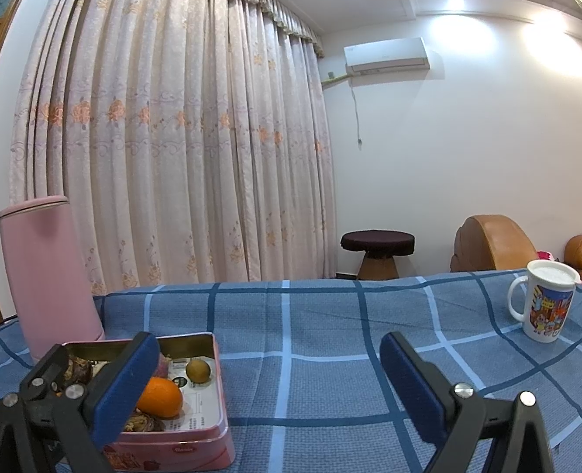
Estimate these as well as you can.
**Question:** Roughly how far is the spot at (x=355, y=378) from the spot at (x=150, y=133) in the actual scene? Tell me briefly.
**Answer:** Estimated: 1222 millimetres.

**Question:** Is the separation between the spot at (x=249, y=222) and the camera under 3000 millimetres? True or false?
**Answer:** true

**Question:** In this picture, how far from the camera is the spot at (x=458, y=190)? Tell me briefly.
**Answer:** Approximately 2069 millimetres.

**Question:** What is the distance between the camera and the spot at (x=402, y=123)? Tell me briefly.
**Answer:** About 2206 millimetres.

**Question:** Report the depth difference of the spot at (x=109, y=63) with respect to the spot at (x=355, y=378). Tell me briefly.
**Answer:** The spot at (x=109, y=63) is farther by 518 millimetres.

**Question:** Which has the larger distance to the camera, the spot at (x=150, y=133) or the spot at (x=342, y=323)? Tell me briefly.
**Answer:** The spot at (x=150, y=133) is farther.

